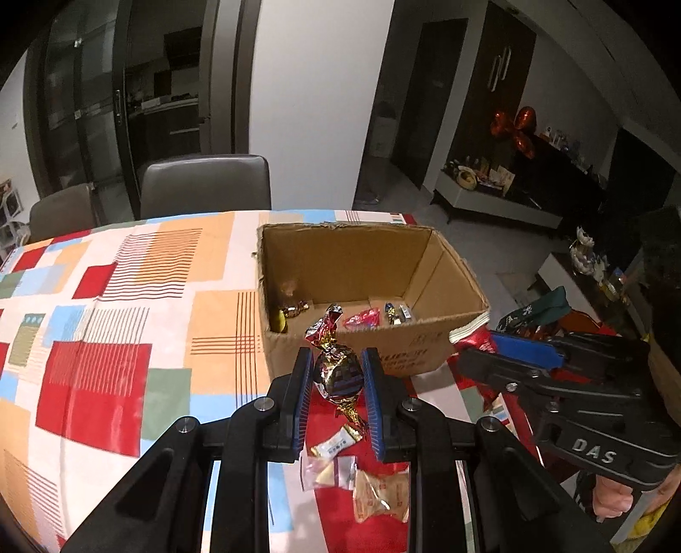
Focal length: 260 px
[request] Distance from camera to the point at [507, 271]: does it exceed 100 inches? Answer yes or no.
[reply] No
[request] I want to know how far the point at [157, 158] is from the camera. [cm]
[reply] 243.5 centimeters
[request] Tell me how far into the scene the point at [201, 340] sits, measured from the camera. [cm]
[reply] 33.5 centimeters
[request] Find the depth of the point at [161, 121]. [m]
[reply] 2.115 meters
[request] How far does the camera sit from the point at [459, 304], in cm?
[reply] 30.0 centimeters
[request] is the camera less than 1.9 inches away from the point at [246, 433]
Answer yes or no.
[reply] No
